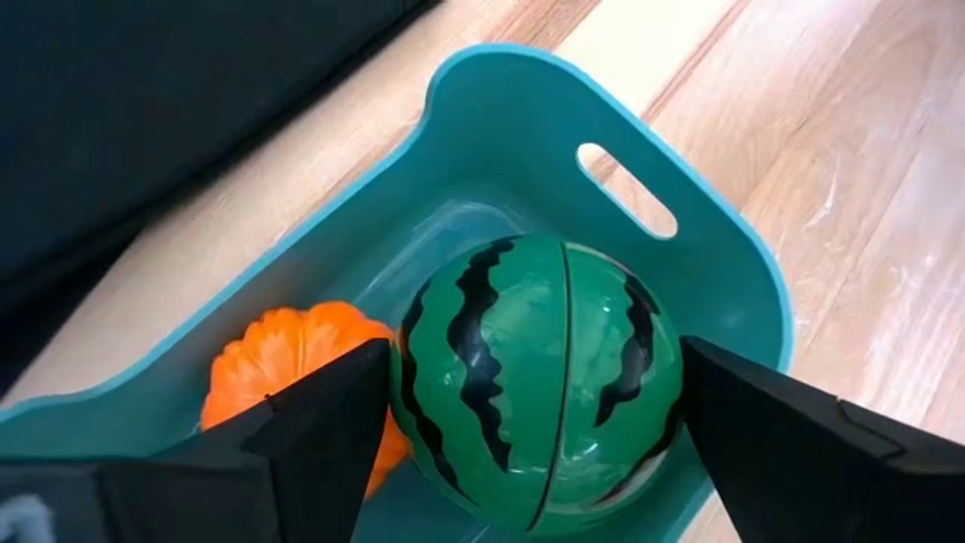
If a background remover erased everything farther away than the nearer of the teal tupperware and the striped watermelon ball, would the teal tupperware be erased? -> Yes.
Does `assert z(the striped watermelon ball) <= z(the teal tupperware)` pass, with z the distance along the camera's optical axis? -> Yes.
